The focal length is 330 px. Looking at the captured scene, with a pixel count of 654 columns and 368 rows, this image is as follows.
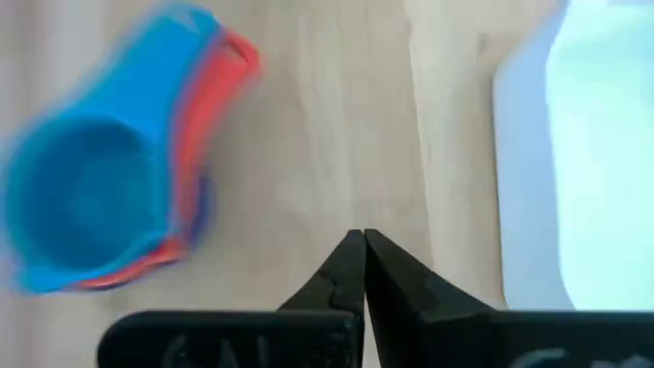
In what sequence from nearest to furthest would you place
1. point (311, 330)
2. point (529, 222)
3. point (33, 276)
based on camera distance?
1. point (311, 330)
2. point (33, 276)
3. point (529, 222)

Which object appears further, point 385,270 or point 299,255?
point 299,255

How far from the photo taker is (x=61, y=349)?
0.608ft

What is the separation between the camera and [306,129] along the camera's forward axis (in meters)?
0.209

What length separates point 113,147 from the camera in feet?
0.490

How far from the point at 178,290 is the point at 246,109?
11.6cm

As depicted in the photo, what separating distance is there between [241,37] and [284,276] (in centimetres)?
15.4

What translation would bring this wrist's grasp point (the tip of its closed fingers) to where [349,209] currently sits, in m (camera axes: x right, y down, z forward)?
(0.003, -0.004, 0.095)

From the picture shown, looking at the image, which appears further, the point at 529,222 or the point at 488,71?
the point at 488,71

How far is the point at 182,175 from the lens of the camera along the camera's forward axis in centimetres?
14.7

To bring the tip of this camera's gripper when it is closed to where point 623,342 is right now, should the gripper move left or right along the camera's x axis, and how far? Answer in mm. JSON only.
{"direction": "right", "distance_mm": 21}

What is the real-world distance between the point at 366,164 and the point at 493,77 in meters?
0.106

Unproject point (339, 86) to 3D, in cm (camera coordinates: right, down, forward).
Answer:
(0.7, -6.4, 21.4)

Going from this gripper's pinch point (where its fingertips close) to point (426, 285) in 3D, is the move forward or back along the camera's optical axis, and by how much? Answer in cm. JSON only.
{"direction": "back", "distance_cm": 4.2}

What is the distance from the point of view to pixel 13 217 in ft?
0.433

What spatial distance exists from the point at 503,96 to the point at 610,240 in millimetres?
116

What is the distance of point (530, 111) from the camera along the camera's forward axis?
7.22 inches

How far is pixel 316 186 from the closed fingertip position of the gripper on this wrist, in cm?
9.9

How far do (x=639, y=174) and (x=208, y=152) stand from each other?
11.00 inches

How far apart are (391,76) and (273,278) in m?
0.148

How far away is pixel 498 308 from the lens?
8.00 inches

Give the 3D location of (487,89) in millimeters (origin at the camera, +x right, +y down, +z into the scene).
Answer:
(107, -64, 220)

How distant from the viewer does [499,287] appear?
8.03 inches

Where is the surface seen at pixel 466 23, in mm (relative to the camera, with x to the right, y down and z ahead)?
(94, -111, 225)

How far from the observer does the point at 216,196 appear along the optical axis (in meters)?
0.201

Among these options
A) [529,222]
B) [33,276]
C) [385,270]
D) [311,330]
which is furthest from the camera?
[529,222]

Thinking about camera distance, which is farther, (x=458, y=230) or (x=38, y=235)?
(x=458, y=230)
